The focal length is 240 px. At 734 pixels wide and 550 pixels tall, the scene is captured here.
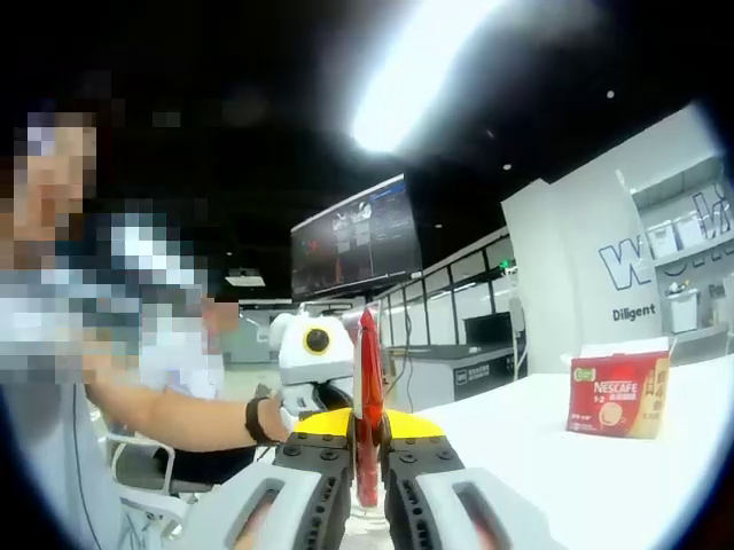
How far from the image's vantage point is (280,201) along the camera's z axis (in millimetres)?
2602

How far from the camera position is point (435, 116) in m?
1.554

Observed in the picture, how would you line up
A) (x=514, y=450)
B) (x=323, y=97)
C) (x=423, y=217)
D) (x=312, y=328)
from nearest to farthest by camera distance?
(x=312, y=328) < (x=514, y=450) < (x=323, y=97) < (x=423, y=217)

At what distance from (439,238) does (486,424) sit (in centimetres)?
361.7

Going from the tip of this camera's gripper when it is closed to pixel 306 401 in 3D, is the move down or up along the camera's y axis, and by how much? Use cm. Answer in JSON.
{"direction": "down", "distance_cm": 3.9}

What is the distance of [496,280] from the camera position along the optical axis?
357.5 cm

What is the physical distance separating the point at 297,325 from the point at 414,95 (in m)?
1.785

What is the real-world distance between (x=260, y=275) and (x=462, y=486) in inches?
200.90

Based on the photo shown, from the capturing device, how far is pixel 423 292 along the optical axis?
5.378 meters

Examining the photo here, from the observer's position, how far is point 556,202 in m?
1.928

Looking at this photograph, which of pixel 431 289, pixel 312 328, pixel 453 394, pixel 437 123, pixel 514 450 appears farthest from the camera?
pixel 431 289

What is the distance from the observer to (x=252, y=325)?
4792 millimetres

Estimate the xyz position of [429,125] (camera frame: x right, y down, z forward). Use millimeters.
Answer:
(528, -1483, 1662)

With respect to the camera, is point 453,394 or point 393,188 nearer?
point 393,188

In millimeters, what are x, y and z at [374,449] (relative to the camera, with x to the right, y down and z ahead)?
(3, 68, 93)

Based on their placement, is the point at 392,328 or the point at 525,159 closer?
the point at 525,159

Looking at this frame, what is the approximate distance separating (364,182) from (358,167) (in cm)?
24.4

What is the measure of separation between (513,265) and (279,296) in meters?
4.487

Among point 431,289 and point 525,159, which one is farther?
point 431,289

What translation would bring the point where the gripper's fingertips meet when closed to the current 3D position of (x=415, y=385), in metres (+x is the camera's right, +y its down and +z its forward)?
(0.542, 0.980, 2.541)

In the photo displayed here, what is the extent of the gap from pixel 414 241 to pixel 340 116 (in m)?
1.622

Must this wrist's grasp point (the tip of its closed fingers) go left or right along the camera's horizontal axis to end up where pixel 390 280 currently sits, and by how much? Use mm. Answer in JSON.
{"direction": "right", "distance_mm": 57}

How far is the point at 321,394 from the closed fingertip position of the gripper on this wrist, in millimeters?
115

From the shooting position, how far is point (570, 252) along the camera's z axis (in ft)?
6.020

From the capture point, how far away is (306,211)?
2.872 metres

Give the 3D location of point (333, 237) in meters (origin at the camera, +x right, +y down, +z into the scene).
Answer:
(-0.133, -0.225, 0.895)

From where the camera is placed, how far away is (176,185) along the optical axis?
1.886 metres
